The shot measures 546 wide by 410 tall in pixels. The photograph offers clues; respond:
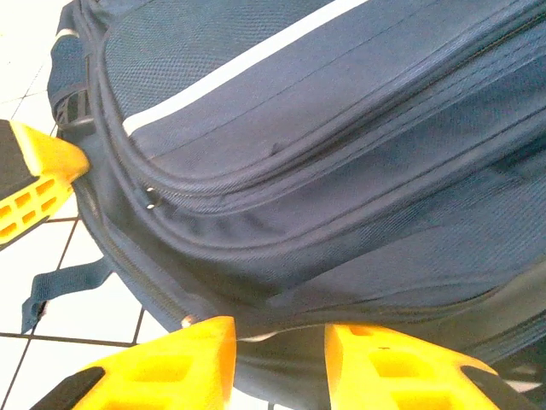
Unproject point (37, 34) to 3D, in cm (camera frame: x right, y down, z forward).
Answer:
(-38.9, -28.8, 55.4)

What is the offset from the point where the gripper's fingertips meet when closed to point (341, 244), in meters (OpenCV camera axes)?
(0.018, -0.024, 0.005)

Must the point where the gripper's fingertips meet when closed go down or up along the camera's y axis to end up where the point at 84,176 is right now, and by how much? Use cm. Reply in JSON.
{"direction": "up", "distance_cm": 5.3}

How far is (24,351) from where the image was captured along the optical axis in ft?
0.82

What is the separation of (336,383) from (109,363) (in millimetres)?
50

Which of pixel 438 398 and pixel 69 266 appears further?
pixel 69 266

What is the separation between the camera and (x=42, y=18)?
58.3 centimetres

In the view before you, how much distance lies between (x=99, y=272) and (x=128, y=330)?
5.7 centimetres

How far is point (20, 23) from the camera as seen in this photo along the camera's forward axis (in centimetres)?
60.9

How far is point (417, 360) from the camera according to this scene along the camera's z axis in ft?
0.22

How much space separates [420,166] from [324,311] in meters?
0.05

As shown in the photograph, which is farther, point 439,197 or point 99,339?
point 99,339

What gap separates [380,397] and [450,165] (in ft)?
0.21

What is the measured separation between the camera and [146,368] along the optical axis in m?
0.07

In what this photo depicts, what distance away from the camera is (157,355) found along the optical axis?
7.0cm

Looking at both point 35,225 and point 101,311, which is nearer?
point 35,225

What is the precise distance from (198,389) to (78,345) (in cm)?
22.6

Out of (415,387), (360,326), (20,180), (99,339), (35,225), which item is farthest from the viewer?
(99,339)

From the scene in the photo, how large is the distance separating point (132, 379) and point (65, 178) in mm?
152

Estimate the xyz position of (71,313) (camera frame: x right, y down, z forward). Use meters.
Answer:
(-0.151, 0.079, 0.251)

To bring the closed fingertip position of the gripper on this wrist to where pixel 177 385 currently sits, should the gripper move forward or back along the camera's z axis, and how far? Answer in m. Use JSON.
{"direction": "back", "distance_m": 0.034}

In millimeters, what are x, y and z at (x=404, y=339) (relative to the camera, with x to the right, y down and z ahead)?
(29, 29, 73)

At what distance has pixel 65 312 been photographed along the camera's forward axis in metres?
0.25

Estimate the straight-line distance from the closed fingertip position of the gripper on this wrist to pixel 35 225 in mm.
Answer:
167

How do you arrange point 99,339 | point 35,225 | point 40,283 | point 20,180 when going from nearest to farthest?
point 20,180, point 35,225, point 99,339, point 40,283

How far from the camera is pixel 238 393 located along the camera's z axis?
7.19 inches

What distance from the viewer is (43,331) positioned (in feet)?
0.83
